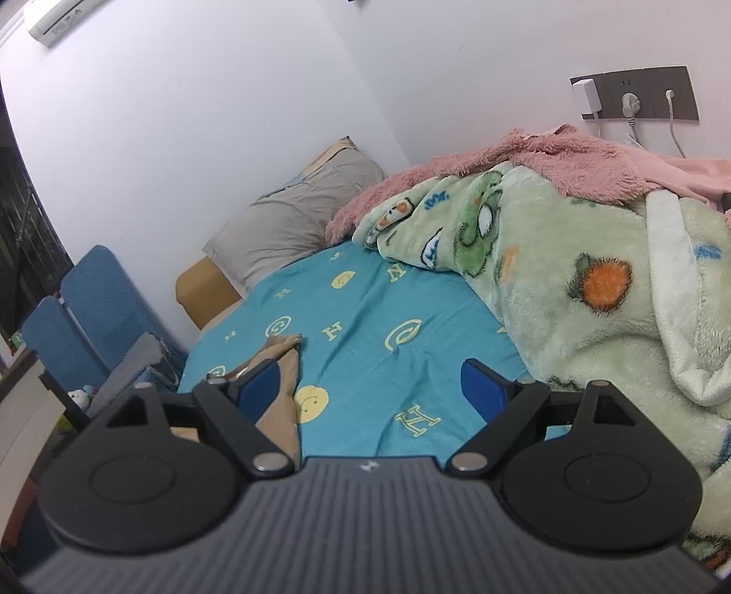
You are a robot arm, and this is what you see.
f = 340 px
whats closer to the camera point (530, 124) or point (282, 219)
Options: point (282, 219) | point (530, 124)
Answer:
point (530, 124)
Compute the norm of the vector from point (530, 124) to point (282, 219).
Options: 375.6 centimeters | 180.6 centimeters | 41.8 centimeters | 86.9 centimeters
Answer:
86.9 centimeters
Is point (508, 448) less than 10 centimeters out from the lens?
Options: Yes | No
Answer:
Yes
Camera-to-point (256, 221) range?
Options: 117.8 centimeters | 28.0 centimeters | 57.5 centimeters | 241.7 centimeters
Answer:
117.8 centimeters
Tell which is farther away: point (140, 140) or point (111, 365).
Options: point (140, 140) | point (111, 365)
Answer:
point (111, 365)
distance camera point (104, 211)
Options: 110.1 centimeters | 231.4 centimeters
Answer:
110.1 centimeters
